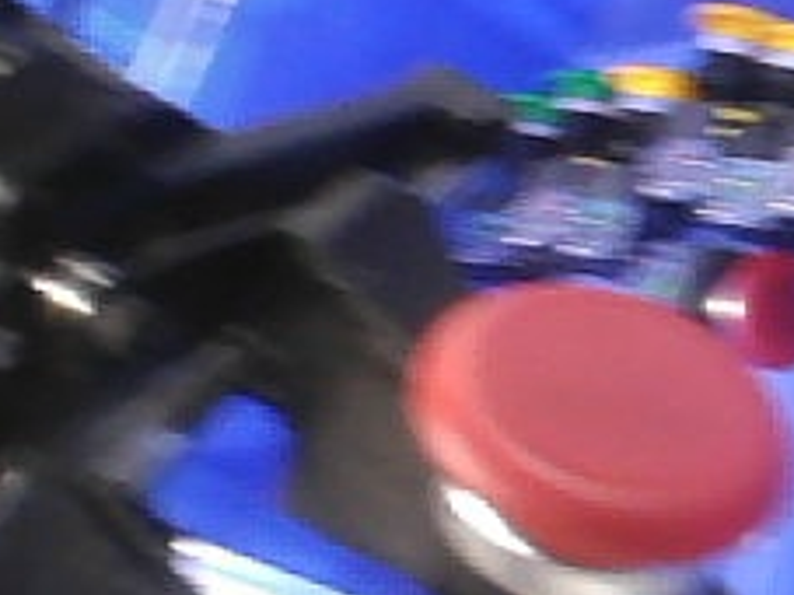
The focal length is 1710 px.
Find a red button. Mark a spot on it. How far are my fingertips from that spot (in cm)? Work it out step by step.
Where the fingertips would meet: at (580, 583), depth ≈ 11.7 cm
Red button: at (582, 407), depth ≈ 16.0 cm
Forward = object depth - fingertip depth = 16.0 - 11.7 = 4.3 cm
Right of the fingertips ≈ 0.0 cm
Down from the fingertips ≈ -0.5 cm
Distance = sqrt(forward^2 + right^2 + down^2) = sqrt(4.3^2 + 0.0^2 + (-0.5)^2) = 4.3 cm
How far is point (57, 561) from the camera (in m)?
0.18
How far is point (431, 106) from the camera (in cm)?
24.8
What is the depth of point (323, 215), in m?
0.21
